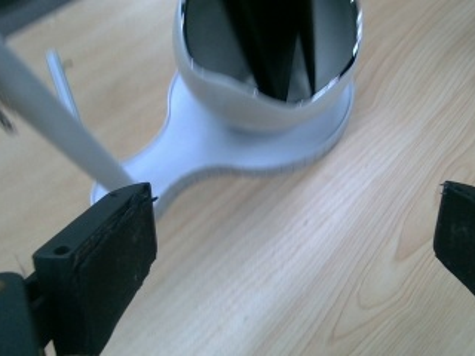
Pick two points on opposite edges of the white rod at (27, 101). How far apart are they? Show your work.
Actual span: about 1.6 cm
Endpoints: (18, 111), (44, 86)
Apparent span = sqrt((44 - 18)^2 + (111 - 86)^2) = 36 px
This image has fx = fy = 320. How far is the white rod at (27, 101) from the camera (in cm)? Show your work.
Distance = focal length * actual span / apparent span = 320 * 1.6 / 36 = 14.2 cm
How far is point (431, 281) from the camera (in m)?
0.217
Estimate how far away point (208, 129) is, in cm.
27.5
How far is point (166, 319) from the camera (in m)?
0.219
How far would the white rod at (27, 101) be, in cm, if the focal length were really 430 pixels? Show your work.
Distance = focal length * actual span / apparent span = 430 * 1.6 / 36 = 19.1 cm
